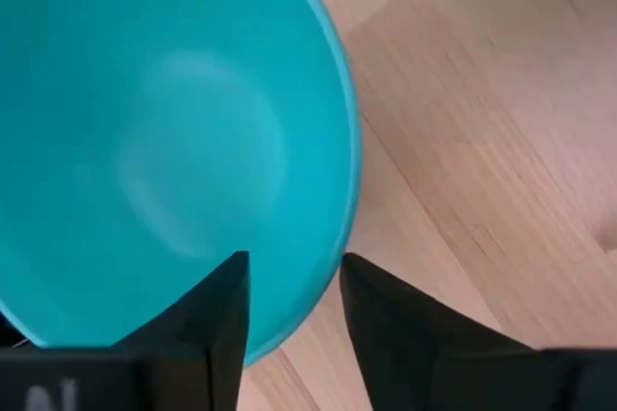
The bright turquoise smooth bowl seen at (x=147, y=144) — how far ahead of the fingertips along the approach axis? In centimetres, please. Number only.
7.2

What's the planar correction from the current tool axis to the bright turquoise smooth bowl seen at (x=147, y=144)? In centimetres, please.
6.6 to the left, 2.2 up

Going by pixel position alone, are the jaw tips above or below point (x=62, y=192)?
below

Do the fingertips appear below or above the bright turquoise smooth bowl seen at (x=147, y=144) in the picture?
below

